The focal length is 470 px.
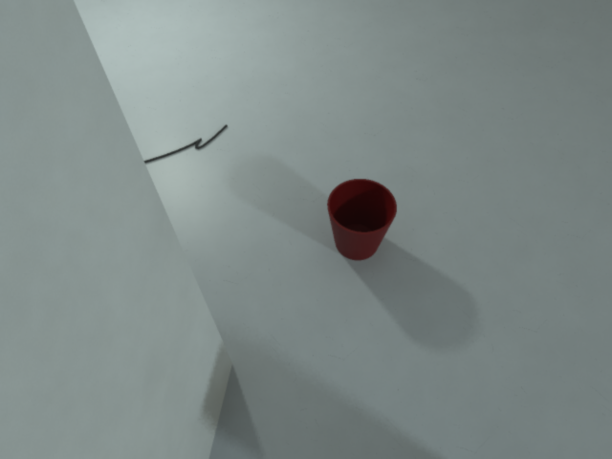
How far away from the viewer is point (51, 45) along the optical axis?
18.7 centimetres

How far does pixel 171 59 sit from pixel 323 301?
1.985 feet

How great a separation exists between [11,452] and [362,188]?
1.705 ft

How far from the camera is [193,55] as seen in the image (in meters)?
0.941

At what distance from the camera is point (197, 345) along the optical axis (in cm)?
43.3

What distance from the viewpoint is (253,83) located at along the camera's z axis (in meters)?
0.891

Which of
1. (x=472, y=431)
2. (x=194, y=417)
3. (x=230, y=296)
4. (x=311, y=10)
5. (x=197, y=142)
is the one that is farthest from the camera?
(x=311, y=10)

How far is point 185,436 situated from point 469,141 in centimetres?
63.7

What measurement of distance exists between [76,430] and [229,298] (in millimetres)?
398

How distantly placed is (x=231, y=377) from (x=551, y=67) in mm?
823

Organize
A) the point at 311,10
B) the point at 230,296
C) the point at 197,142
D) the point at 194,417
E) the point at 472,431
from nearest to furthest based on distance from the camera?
the point at 194,417, the point at 472,431, the point at 230,296, the point at 197,142, the point at 311,10

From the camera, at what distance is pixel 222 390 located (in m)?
0.553

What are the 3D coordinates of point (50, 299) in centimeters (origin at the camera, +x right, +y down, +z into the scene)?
(-11.3, 3.1, 20.7)

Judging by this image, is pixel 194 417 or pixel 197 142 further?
pixel 197 142

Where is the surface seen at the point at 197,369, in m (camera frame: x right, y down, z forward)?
(-0.102, 0.132, 0.442)

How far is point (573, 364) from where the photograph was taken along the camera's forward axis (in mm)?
583

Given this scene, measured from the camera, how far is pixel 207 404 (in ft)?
1.628

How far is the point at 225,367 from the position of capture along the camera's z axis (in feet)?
1.816

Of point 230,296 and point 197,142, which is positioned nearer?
point 230,296

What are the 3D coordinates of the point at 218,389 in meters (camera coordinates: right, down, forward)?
(-0.100, 0.183, 0.534)

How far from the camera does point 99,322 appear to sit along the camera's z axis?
252mm

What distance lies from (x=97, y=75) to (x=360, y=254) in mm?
476
